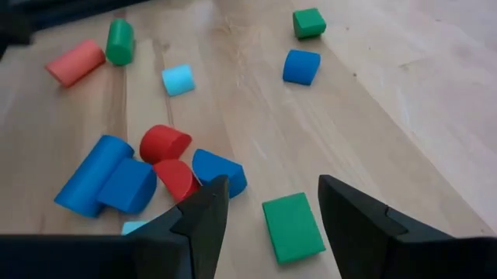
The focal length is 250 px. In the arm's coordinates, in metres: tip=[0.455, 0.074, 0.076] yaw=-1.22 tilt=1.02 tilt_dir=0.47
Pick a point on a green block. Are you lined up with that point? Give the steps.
Green block: at (293, 227)
Where the gripper would land, going straight down: (284, 227)
Gap right in the image: about 0.005 m
Gap up in the image: about -0.001 m
Image right, in the arm's axes = (cos(yaw), sin(yaw)) = (cos(-1.22), sin(-1.22)) = (0.344, -0.939)
Image up, in the arm's axes = (-sin(yaw), cos(yaw)) = (0.939, 0.344)
Move = gap right * image right + gap up * image up = 0.005 * (0.344, -0.939) + (-0.001) * (0.939, 0.344) = (0.001, -0.005) m
Goal = tip + move = (0.455, 0.074) + (0.001, -0.005) = (0.456, 0.069) m
Distance to move = sqrt(0.001^2 + (-0.005)^2) = 0.005 m
Lined up (within 0.02 m)? 0.005 < 0.02, so yes
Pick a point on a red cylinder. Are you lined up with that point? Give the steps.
Red cylinder: at (74, 63)
Where the gripper would land, going straight down: (284, 227)
Gap right in the image: about -0.230 m
Gap up in the image: about 0.203 m
Image right, in the arm's axes = (cos(yaw), sin(yaw)) = (cos(-1.22), sin(-1.22)) = (0.344, -0.939)
Image up, in the arm's axes = (-sin(yaw), cos(yaw)) = (0.939, 0.344)
Move = gap right * image right + gap up * image up = -0.230 * (0.344, -0.939) + 0.203 * (0.939, 0.344) = (0.111, 0.286) m
Goal = tip + move = (0.455, 0.074) + (0.111, 0.286) = (0.566, 0.360) m
Distance to move = sqrt(0.111^2 + 0.286^2) = 0.307 m
Lined up (within 0.02 m)? 0.307 >= 0.02, so no
